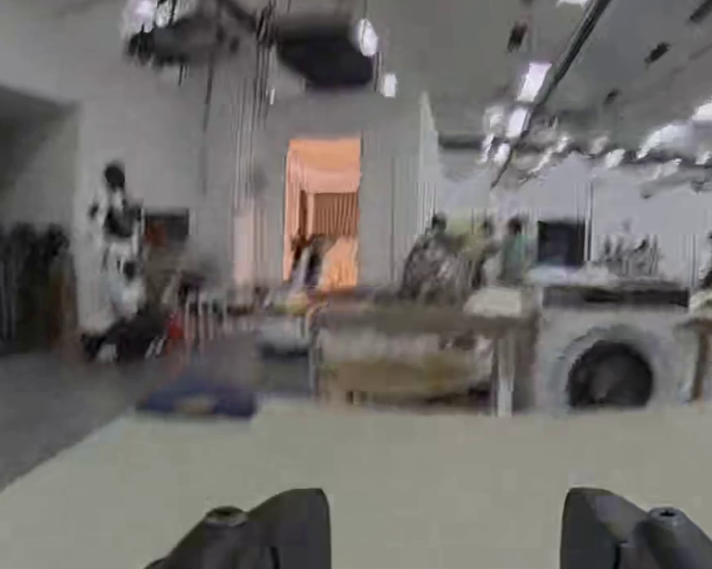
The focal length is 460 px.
Q: What is the depth value of the spot at <409, 2> in m?
A: 7.2 meters.
Q: The spot at <46, 153> is how far from the spot at <133, 140> in m?
A: 1.1 meters.
Q: Which is farther from the spot the photo was taken from, the spot at <46, 153> or the spot at <364, 379>?
A: The spot at <46, 153>.
Q: From the camera, how far is the spot at <133, 140> in m?
A: 5.2 meters.
Q: How far does the spot at <74, 147> lie from the point of view of this shot in m?
A: 4.3 meters.
Q: Of the spot at <371, 327> and the spot at <282, 75>, which lies nearer to the camera?
A: The spot at <371, 327>.
